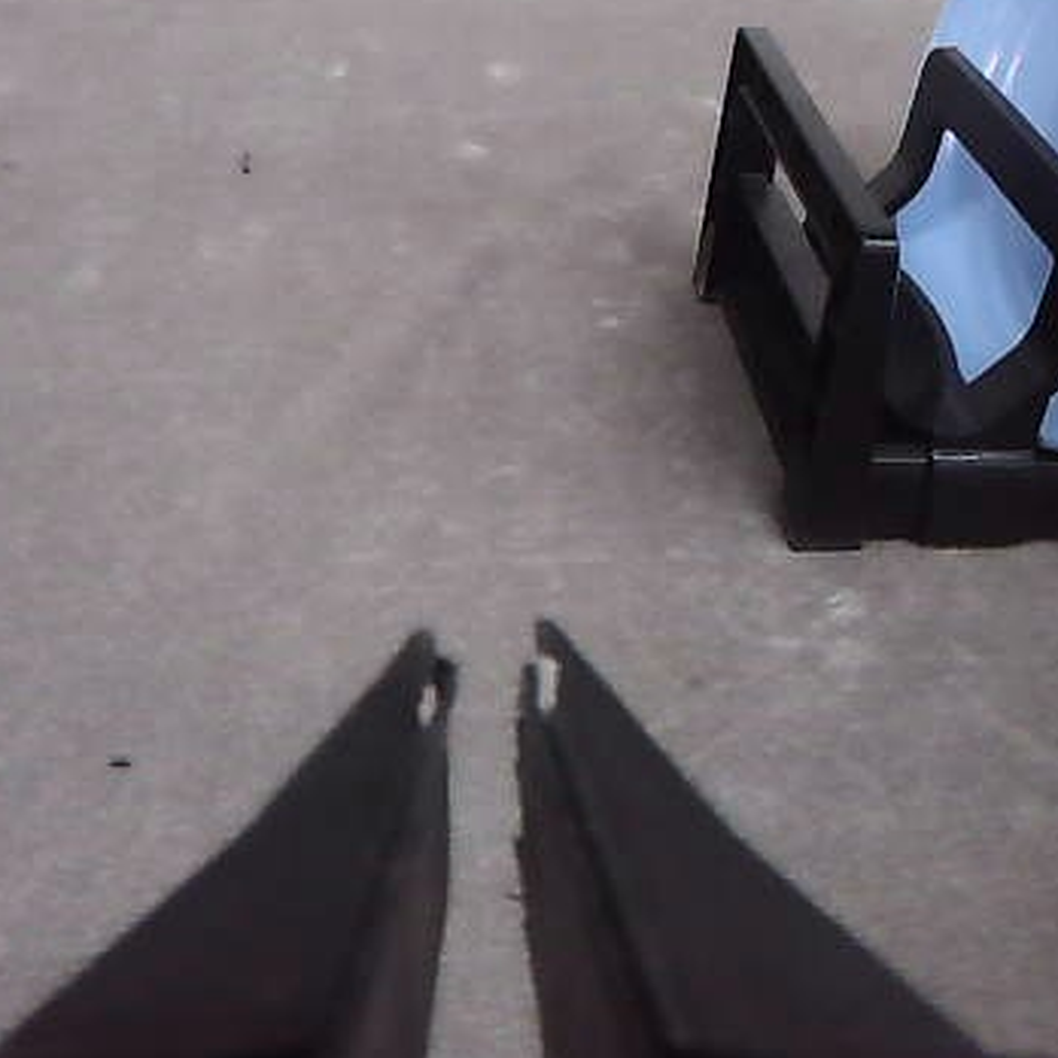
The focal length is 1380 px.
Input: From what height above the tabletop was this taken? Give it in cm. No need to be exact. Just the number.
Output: 21
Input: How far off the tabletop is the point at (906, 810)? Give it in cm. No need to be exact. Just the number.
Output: 0
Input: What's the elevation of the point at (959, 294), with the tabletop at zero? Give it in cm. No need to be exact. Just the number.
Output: 3
